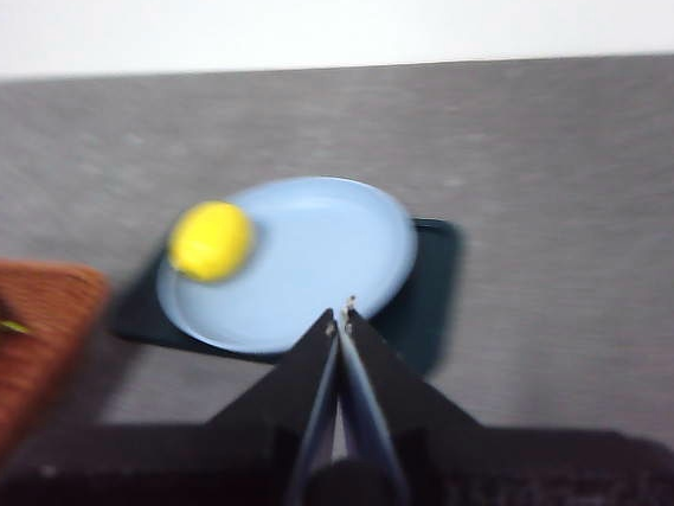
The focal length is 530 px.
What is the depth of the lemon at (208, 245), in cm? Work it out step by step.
Actual span ~ 6.8 cm
Opposite edges: (193, 277), (229, 204)
Span in the image = sqrt((229 - 193)**2 + (277 - 204)**2) = 81 px
Depth = focal length * actual span / span in the image = 530 * 6.8 / 81 = 44.5 cm
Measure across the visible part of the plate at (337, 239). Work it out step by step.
Actual span ~ 20.4 cm
Opposite edges: (164, 309), (408, 214)
Span in the image = sqrt((408 - 164)**2 + (309 - 214)**2) = 262 px
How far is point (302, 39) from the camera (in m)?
0.77
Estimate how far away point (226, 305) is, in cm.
42.8
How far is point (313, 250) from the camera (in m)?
0.46
